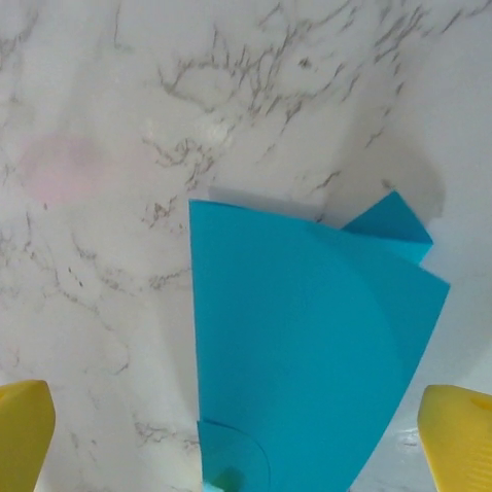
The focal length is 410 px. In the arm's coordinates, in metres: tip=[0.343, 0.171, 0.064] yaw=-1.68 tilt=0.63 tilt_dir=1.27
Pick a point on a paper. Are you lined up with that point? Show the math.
Paper: pixel (315, 314)
Spot straight below the gripper: (326, 322)
Offset right in the picture ≈ -0.004 m
Offset up in the picture ≈ 0.002 m
Picture right, in the arm's axes = (cos(yaw), sin(yaw)) = (cos(-1.68), sin(-1.68)) = (-0.109, -0.994)
Picture up, in the arm's axes = (-sin(yaw), cos(yaw)) = (0.994, -0.109)
Move = offset right * picture right + offset up * picture up = -0.004 * (-0.109, -0.994) + 0.002 * (0.994, -0.109) = (0.002, 0.004) m
Target = tip + move = (0.343, 0.171) + (0.002, 0.004) = (0.345, 0.175) m
Length of the move = sqrt(0.002^2 + 0.004^2) = 0.004 m
Lined up (within 0.02 m)? 0.004 < 0.02, so yes
